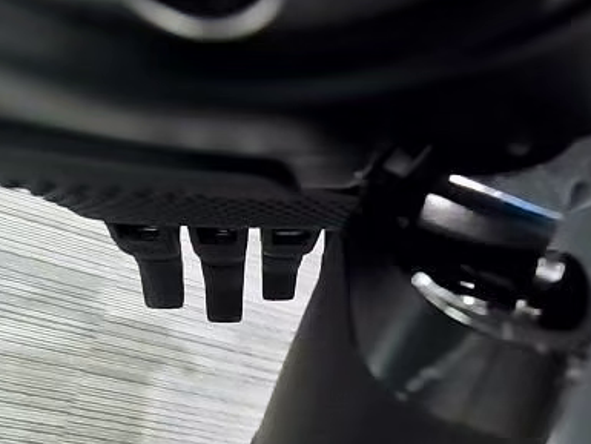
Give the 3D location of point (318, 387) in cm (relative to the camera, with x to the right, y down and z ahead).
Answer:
(0.4, 2.8, 7.5)

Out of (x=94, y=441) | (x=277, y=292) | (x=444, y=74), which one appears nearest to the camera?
(x=444, y=74)

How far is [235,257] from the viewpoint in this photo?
0.132 metres

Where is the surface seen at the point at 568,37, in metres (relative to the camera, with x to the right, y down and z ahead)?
(0.029, -0.019, 0.052)

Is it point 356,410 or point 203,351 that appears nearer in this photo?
point 356,410

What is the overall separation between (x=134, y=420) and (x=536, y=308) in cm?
55.0

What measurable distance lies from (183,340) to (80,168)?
0.545 m

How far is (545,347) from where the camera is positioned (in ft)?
0.202

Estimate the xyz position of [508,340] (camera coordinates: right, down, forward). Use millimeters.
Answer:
(29, 16, 62)

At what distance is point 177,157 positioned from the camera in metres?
0.064

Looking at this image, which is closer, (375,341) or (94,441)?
(375,341)

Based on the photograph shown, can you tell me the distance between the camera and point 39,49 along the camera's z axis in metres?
0.052

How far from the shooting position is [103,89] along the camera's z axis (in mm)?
55

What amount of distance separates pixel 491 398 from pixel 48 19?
7.0 centimetres

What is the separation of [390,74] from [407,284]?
0.093ft

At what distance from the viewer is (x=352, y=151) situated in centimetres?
6.5

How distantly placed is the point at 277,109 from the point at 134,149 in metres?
0.020

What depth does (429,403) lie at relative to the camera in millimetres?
64

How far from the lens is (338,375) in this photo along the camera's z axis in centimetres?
7.2

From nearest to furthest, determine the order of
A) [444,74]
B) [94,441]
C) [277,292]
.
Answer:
[444,74] → [277,292] → [94,441]

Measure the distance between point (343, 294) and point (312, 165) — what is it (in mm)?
21

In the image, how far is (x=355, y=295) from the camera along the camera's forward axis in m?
0.071
